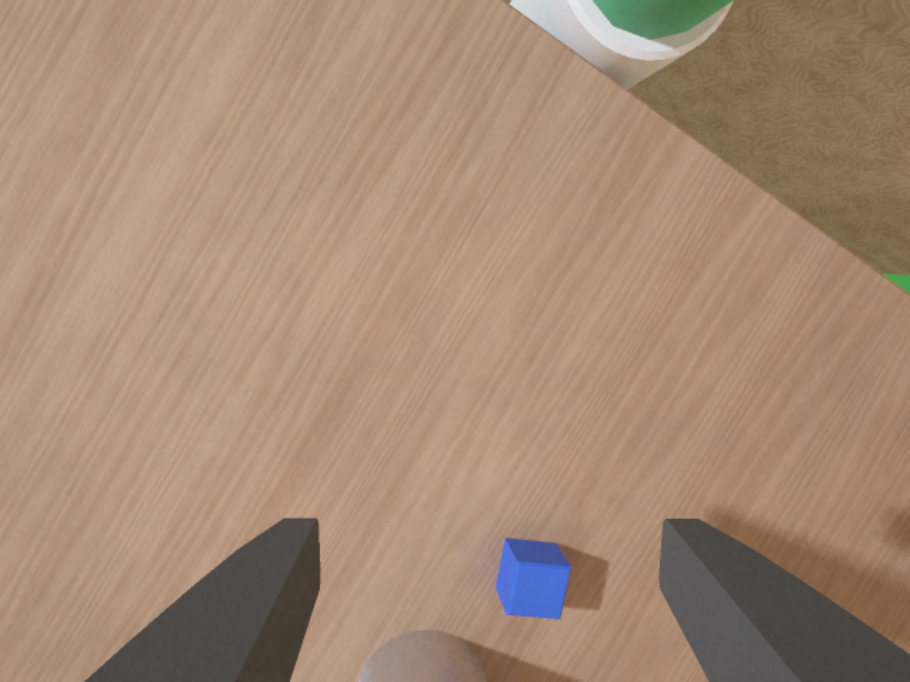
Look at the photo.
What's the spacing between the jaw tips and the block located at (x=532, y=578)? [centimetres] I estimate 18.2 centimetres.
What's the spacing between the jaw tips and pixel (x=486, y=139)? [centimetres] I estimate 21.8 centimetres.
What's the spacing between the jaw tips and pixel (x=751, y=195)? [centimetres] I estimate 26.9 centimetres.
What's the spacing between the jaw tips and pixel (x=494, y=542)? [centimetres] I estimate 20.1 centimetres.
